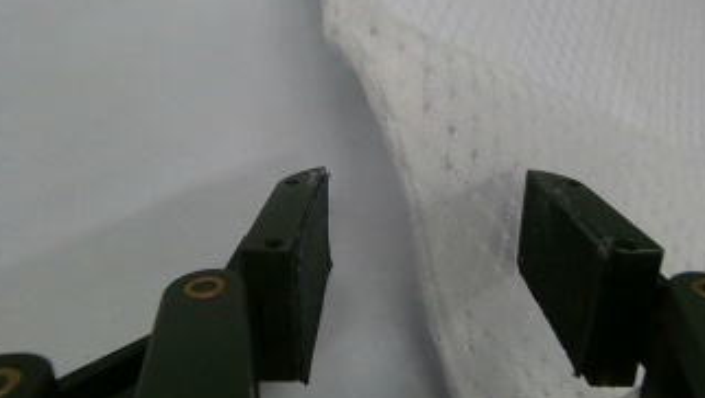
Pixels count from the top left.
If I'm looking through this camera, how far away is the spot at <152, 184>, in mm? 111 millimeters
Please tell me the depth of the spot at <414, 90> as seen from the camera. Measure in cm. 12.9 centimeters
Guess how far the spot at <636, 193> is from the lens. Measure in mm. 154 millimeters
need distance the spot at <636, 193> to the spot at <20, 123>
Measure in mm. 175 millimeters
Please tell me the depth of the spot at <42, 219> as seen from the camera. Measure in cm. 10.2 centimeters
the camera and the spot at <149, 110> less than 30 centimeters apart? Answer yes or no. yes
